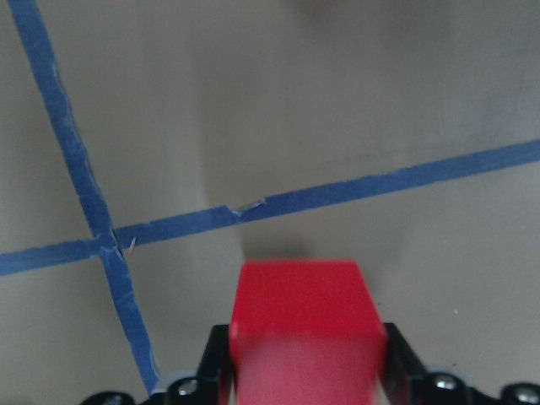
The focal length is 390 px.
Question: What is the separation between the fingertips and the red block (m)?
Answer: 0.033 metres away.

